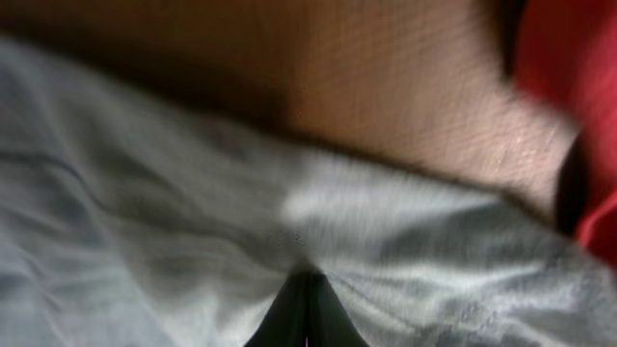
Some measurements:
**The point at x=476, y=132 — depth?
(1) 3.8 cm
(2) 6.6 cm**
2

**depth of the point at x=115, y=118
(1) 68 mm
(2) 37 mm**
1

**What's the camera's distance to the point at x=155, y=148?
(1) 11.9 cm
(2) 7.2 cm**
2

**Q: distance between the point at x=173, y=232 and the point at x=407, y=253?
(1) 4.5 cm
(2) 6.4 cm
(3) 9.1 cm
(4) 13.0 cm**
2

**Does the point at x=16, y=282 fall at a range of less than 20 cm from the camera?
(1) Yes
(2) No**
1

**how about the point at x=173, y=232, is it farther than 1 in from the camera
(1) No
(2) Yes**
2

